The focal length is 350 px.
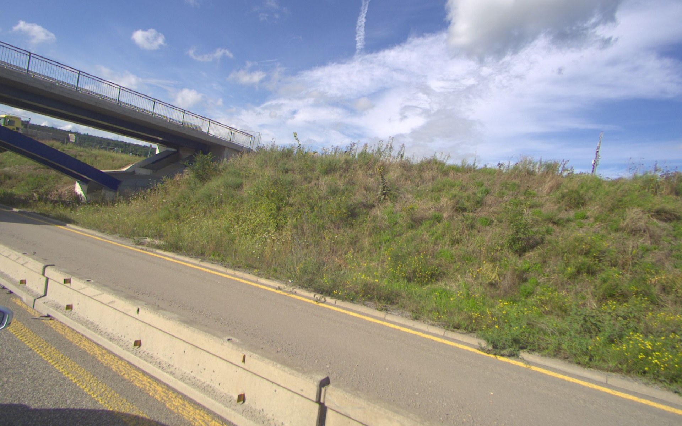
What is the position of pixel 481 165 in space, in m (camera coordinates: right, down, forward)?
(5.88, -2.31, 14.89)

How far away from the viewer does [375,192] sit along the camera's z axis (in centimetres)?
1365

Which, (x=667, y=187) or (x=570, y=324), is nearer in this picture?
(x=570, y=324)

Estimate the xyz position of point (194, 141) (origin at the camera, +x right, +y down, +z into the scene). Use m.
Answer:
(-13.78, -7.29, 32.70)

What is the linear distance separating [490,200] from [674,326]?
630 cm

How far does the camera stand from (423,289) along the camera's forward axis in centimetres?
790

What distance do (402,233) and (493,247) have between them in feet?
9.47

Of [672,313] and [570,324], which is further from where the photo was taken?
[672,313]

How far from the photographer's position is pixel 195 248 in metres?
9.80

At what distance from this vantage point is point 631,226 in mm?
9202

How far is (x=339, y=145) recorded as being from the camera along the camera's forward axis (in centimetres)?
1893

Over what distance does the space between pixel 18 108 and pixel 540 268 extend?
3687 centimetres

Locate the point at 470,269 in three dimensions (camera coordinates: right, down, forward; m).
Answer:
(3.14, 1.12, 8.62)

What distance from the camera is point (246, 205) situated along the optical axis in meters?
14.7

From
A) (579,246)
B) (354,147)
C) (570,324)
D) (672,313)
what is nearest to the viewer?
(570,324)

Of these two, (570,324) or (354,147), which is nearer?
(570,324)

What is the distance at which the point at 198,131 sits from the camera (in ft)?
98.5

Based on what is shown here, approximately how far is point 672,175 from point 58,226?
1985cm

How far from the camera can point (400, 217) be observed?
12.0 m

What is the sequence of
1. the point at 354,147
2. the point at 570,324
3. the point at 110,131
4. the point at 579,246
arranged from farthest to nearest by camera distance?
the point at 110,131 > the point at 354,147 > the point at 579,246 > the point at 570,324

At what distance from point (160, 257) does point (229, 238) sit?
3.29m

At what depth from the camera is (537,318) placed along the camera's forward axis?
248 inches

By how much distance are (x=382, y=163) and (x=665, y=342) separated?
491 inches
